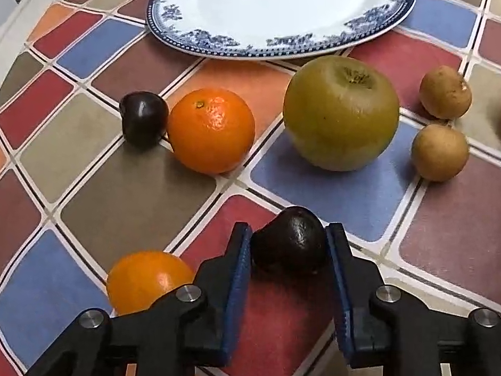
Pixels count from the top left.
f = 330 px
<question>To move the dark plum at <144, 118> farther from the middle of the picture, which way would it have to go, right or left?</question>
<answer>left</answer>
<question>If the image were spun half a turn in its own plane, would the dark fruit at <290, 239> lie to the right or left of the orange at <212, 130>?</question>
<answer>left</answer>
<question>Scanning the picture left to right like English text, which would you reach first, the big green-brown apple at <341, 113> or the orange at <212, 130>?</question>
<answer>the orange</answer>
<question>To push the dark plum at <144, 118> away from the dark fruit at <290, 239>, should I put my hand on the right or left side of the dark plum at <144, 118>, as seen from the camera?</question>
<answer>right</answer>
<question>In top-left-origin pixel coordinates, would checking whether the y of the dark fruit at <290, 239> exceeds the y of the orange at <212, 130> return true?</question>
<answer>yes</answer>
